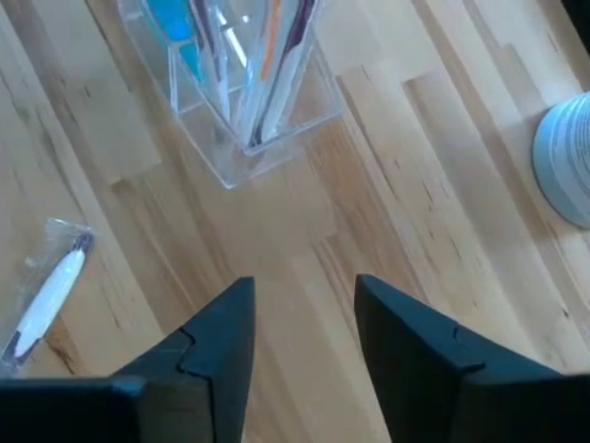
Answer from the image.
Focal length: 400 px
> From this vantage point, how far off is pixel (342, 246)?
[1] 27 centimeters
[2] 46 centimeters
[3] 80 centimeters
[1]
> Can you tell how far pixel (19, 145) is from the camera?
[1] 2 centimeters
[2] 5 centimeters
[3] 22 centimeters
[4] 10 centimeters
[3]
> How far is pixel (355, 387) from me, looking through this camera?
[1] 41 centimeters
[2] 26 centimeters
[2]
> What's the z-distance of pixel (295, 170) from the camera?
[1] 18 centimeters
[2] 26 centimeters
[2]
> pixel (291, 53) further than 10 centimeters from cam
[1] No
[2] Yes
[2]
> Please tell me the depth of pixel (235, 352) as seen from the camera.
[1] 7 centimeters
[2] 3 centimeters
[3] 2 centimeters
[1]
> Could you work out the distance between pixel (342, 246) and pixel (289, 282)?
[1] 4 centimeters
[2] 3 centimeters
[1]
